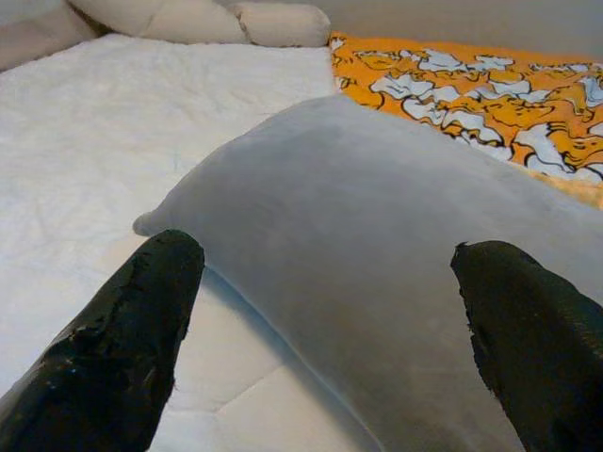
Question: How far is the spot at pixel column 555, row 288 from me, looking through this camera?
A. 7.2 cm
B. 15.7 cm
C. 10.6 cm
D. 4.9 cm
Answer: A.

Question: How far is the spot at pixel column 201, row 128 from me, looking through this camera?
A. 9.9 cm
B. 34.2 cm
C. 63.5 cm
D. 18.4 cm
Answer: C.

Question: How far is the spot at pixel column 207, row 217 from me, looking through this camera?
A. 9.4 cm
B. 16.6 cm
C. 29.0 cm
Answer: C.

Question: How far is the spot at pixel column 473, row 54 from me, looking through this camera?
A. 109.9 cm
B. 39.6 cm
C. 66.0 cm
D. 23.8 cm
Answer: A.

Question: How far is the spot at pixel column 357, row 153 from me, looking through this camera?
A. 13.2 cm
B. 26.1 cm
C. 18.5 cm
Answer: B.

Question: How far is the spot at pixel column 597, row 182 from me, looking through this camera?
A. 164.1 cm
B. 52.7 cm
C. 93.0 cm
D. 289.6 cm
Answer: B.

